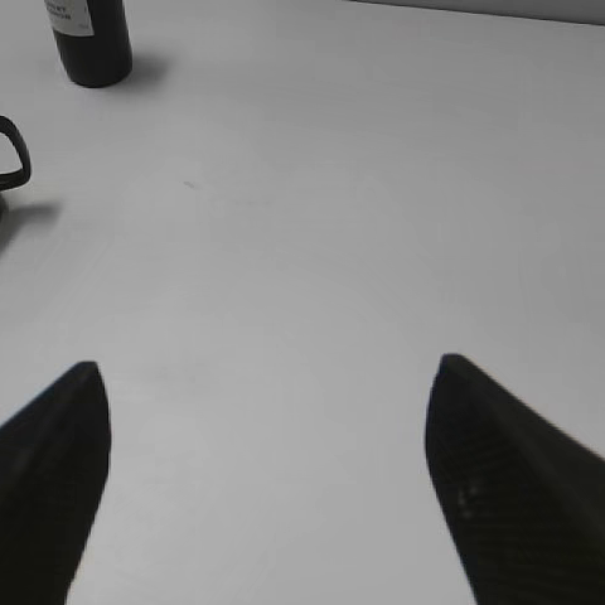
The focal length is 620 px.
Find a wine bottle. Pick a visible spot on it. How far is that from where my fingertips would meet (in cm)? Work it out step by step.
Where the fingertips would meet: at (272, 409), depth: about 12.1 cm
Wine bottle: at (90, 28), depth: about 48.3 cm
Ahead = object depth - fingertip depth = 48.3 - 12.1 = 36.2 cm
Right of the fingertips: about -14.5 cm
Down from the fingertips: about -22.0 cm
Distance = sqrt(ahead^2 + right^2 + down^2) = sqrt(36.2^2 + (-14.5)^2 + (-22.0)^2) = 44.8 cm
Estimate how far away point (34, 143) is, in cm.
47.7
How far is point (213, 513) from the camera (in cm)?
30.5
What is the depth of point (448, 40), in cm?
57.7
